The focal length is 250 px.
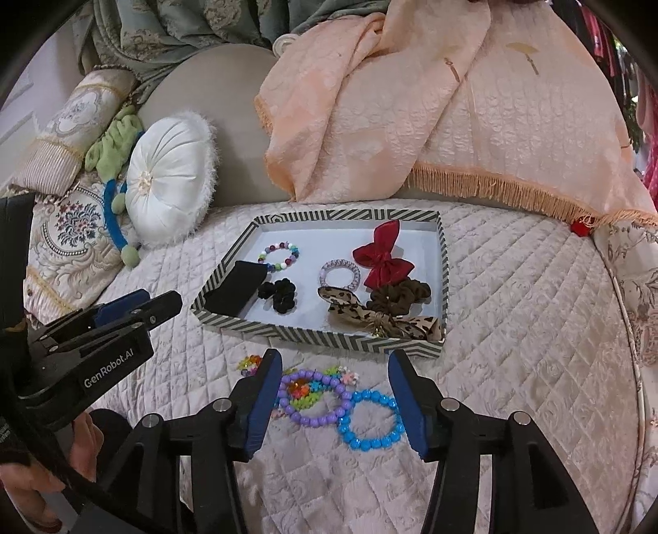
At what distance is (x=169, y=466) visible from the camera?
0.052 metres

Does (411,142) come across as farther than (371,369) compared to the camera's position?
Yes

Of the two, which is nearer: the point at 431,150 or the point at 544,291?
the point at 544,291

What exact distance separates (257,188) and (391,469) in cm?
65.0

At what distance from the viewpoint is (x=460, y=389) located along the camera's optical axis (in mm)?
210

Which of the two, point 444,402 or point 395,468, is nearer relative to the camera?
point 444,402

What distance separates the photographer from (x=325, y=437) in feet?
0.675

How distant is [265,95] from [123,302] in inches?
20.29

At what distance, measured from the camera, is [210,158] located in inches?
19.33

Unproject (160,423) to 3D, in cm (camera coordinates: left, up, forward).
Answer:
(5.6, -4.3, 6.1)

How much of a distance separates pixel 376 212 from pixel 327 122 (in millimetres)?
206

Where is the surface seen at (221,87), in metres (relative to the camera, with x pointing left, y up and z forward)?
(0.273, 0.508, 0.434)

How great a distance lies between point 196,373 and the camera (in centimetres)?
28.4

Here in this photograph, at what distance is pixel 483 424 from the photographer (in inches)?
2.59

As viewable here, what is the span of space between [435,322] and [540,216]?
1.263 feet

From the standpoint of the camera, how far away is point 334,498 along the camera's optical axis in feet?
0.537

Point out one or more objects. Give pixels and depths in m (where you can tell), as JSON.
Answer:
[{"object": "blue bracelet", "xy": [370, 421]}, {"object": "leopard bow", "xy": [370, 314], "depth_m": 0.267}, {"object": "striped tray", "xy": [313, 335], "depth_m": 0.257}, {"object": "brown scrunchie", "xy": [399, 294], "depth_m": 0.269}, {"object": "purple bracelet", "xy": [317, 397]}]

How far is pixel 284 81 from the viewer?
0.389 m
